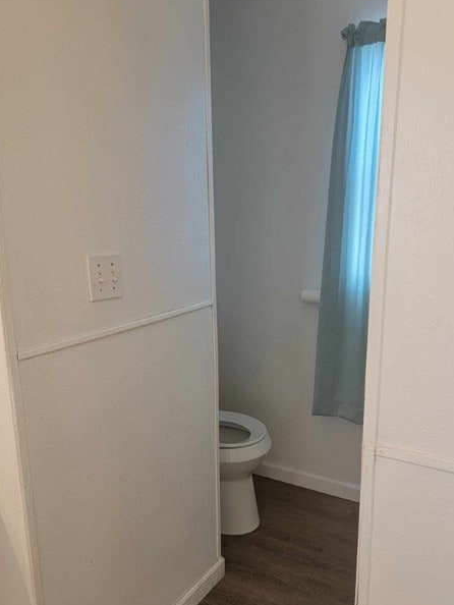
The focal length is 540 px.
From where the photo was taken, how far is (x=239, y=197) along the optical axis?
2674mm

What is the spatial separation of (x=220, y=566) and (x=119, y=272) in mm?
1246

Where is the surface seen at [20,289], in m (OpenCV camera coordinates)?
(-0.45, -0.03, 1.19)

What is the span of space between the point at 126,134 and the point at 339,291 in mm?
1216

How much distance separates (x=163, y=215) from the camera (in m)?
1.59

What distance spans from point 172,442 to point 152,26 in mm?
1197

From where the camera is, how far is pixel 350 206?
7.40 ft

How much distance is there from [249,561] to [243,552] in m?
0.06

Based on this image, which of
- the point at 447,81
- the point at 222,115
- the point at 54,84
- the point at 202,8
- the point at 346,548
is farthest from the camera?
the point at 222,115

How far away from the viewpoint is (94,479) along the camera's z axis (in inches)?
55.7

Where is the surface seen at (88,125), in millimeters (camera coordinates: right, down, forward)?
(-332, -421, 1332)

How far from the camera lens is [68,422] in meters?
1.33

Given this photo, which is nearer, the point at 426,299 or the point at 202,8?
the point at 426,299

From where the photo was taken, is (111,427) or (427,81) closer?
(427,81)

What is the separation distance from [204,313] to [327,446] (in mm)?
1200

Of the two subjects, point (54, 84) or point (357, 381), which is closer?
point (54, 84)

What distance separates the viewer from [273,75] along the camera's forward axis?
250 cm

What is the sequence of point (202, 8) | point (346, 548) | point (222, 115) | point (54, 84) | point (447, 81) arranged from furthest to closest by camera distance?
point (222, 115)
point (346, 548)
point (202, 8)
point (54, 84)
point (447, 81)

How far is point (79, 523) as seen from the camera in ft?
4.54

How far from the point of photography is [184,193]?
166 cm

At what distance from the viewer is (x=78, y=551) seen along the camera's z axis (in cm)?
139

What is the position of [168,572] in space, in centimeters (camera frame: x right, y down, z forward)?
(-19, 89, 173)

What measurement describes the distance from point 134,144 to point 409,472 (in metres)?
1.06
